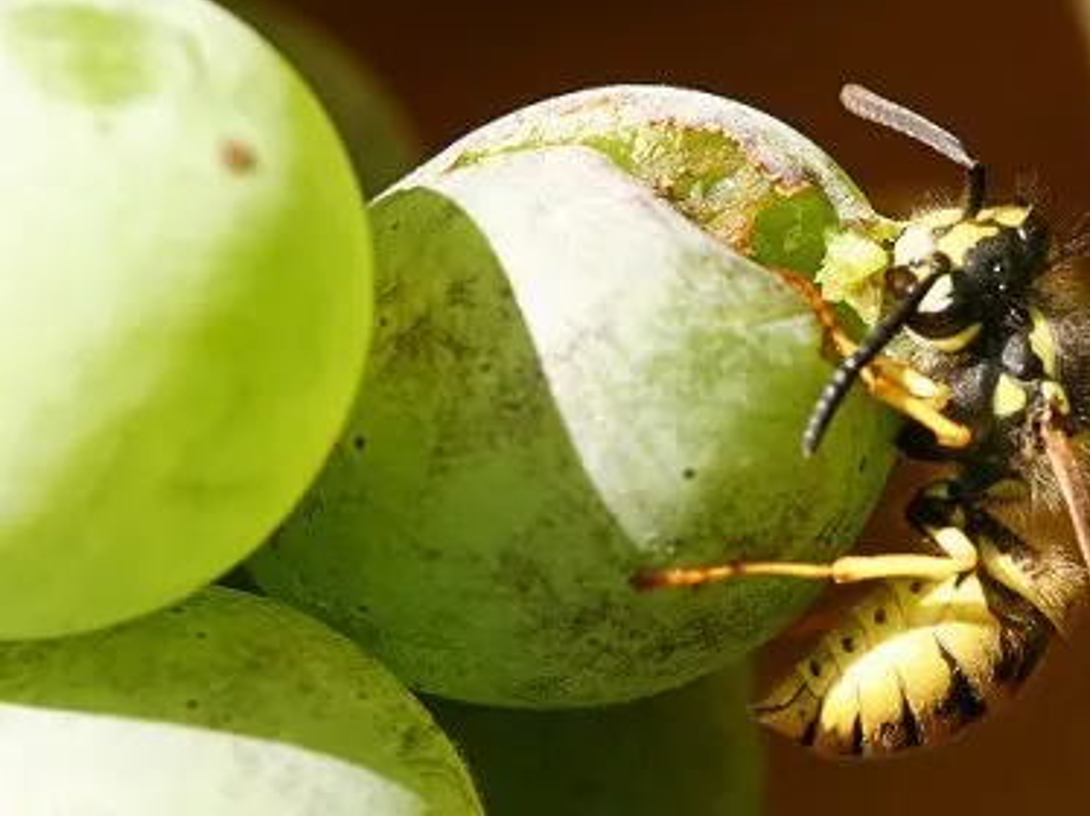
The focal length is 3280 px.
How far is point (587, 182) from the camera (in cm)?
7.6
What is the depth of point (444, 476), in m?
0.07
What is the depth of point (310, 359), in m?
0.07
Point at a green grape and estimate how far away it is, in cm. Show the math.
Position in the image: (581, 421)
Endpoints: (435, 689), (744, 112)
Apparent size = √((744 − 435)² + (689 − 112)²) = 655 px
Actual size ≈ 1.5 cm
Distance from the camera = focal length × actual size / apparent size = 3280 × 1.5 / 655 = 7.5 cm
